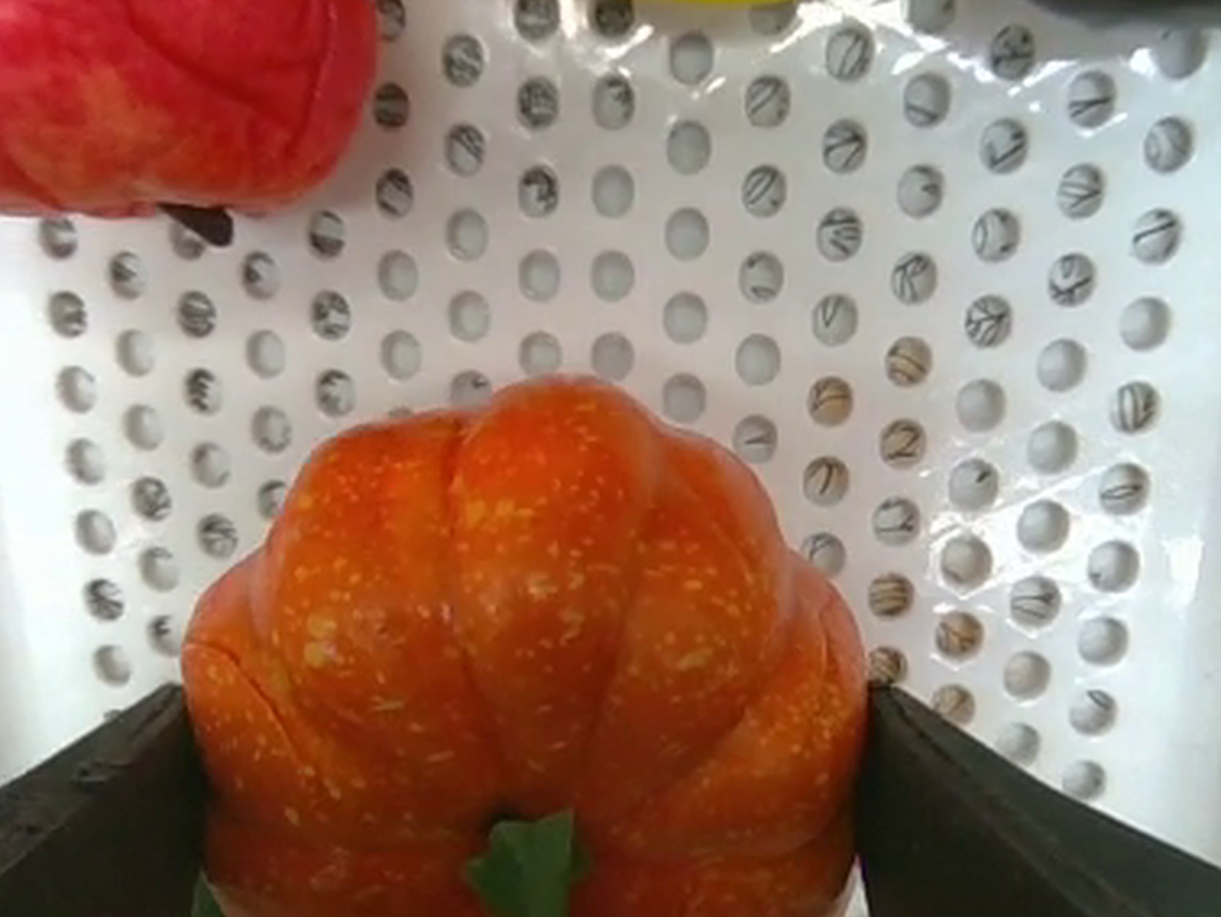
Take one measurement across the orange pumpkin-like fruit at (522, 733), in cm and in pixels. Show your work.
Real span ≈ 6.7 cm
Opposite edges: (209, 771), (862, 693)
Apparent span = √((862 − 209)² + (771 − 693)²) = 658 px
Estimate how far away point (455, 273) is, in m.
0.187
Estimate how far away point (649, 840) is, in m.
0.127
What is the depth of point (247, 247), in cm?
19.0
